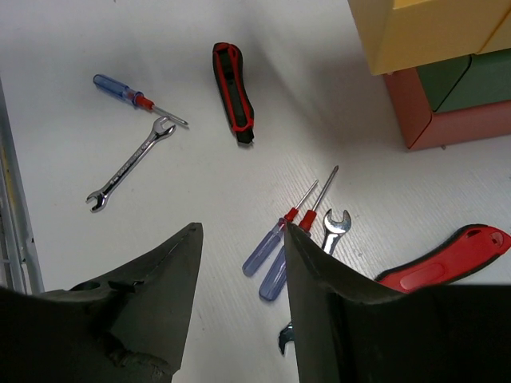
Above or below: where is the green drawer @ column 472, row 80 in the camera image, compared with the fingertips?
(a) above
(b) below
a

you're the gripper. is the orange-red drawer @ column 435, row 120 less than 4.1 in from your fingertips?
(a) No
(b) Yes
a

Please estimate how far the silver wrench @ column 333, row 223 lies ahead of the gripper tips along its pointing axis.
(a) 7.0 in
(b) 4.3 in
b

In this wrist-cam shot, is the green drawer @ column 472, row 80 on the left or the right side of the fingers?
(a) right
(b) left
a

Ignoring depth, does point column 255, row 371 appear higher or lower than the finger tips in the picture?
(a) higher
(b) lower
b

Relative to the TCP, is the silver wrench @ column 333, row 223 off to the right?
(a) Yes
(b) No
a

